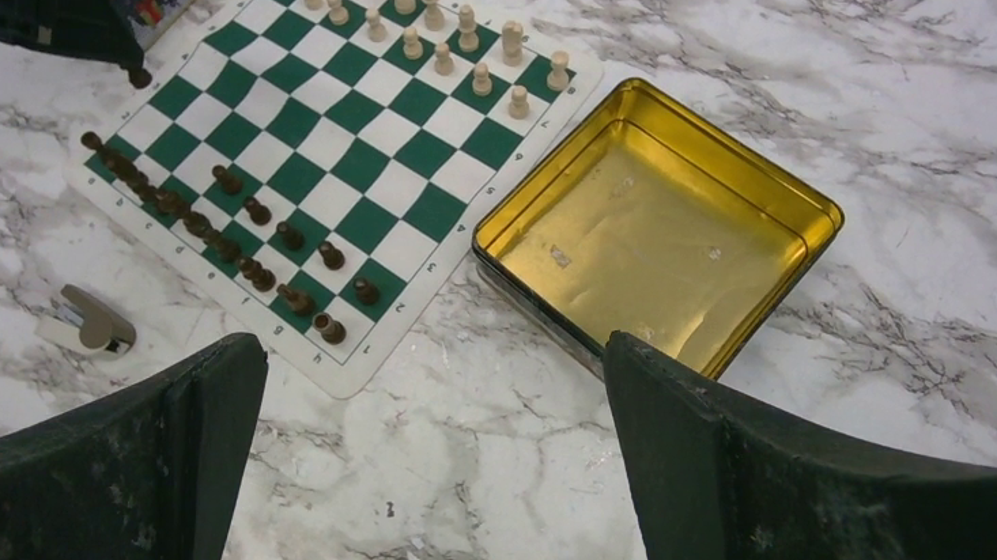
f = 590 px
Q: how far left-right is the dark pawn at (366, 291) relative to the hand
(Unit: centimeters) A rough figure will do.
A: Just about 5 cm left.
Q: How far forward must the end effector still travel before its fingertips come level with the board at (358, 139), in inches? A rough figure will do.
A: About 12 in along the axis.
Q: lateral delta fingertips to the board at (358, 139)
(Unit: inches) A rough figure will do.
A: 3 in left or so.
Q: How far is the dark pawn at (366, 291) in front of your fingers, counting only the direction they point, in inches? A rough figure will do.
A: Approximately 7 in.
